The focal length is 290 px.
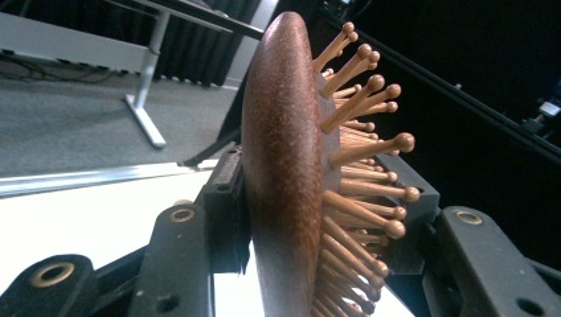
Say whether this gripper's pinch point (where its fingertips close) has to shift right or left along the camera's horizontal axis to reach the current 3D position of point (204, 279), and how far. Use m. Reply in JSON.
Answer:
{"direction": "left", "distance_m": 0.024}

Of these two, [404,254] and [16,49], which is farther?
[16,49]

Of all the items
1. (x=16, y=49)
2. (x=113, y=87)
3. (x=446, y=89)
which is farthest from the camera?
(x=113, y=87)

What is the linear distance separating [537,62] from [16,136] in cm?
194.2

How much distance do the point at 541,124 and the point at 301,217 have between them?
3.787ft

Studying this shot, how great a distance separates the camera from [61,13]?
1386 mm

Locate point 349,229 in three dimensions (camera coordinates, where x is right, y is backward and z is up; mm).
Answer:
(20, -84, -21)

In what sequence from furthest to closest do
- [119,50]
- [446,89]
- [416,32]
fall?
1. [119,50]
2. [416,32]
3. [446,89]

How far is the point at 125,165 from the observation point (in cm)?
134.8

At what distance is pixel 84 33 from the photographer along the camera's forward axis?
1.33 m

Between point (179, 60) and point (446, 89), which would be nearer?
point (446, 89)

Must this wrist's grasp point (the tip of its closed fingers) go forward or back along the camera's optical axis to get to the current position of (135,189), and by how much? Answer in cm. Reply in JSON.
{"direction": "forward", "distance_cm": 36.3}

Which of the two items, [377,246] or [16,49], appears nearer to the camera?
[377,246]

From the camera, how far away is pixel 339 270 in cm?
7.8

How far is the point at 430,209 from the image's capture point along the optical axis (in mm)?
81

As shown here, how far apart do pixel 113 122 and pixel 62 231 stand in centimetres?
138.4

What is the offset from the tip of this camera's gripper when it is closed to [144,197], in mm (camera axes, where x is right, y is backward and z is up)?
(-233, -357, -56)

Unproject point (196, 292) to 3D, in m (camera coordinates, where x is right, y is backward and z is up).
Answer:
(-0.015, -0.051, -0.024)

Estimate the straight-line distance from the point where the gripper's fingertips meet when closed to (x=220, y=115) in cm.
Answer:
216.1

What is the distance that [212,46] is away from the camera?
225.3 centimetres

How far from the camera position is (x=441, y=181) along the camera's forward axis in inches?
41.84

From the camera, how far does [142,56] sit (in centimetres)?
154.6

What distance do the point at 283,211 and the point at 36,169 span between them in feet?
4.68

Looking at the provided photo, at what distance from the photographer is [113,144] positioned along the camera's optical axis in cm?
141.9

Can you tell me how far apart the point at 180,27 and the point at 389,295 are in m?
2.09

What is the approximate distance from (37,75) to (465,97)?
2.07 metres

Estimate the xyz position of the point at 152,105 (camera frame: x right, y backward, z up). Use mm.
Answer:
(-831, -1863, 351)
